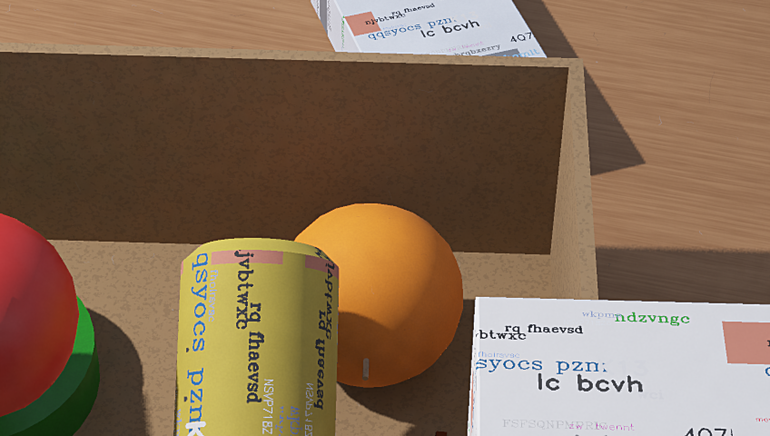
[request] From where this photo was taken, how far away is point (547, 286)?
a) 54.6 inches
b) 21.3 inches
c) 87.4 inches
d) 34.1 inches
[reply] d) 34.1 inches
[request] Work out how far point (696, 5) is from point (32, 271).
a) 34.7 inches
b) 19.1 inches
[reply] b) 19.1 inches
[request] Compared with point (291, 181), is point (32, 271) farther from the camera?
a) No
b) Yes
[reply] a) No
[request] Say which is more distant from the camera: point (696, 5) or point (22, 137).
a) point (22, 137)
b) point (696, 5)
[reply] b) point (696, 5)
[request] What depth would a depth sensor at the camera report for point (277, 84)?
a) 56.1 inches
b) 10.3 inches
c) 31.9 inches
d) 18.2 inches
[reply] c) 31.9 inches
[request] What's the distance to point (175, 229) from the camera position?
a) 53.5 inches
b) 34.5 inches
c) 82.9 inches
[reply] b) 34.5 inches
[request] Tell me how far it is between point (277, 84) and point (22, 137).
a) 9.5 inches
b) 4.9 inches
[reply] b) 4.9 inches
